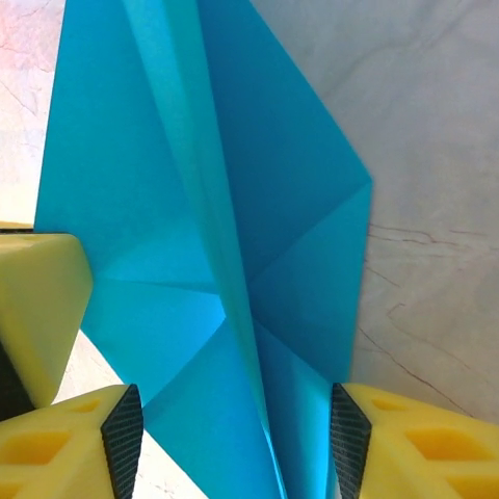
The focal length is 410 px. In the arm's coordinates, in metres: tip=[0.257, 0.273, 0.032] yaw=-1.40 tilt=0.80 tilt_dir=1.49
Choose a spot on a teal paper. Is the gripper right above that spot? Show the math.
Teal paper: pixel (210, 187)
Going straight down, the gripper lands at: (281, 374)
Gap right in the image: about -0.014 m
Gap up in the image: about 0.047 m
Image right, in the arm's axes = (cos(yaw), sin(yaw)) = (cos(-1.40), sin(-1.40)) = (0.170, -0.985)
Image up, in the arm's axes = (-sin(yaw), cos(yaw)) = (0.985, 0.170)
Move = gap right * image right + gap up * image up = -0.014 * (0.170, -0.985) + 0.047 * (0.985, 0.170) = (0.044, 0.022) m
Goal = tip + move = (0.257, 0.273) + (0.044, 0.022) = (0.301, 0.295) m
Length of the move = sqrt(0.044^2 + 0.022^2) = 0.049 m
Lined up (within 0.02 m)? 0.049 >= 0.02, so no
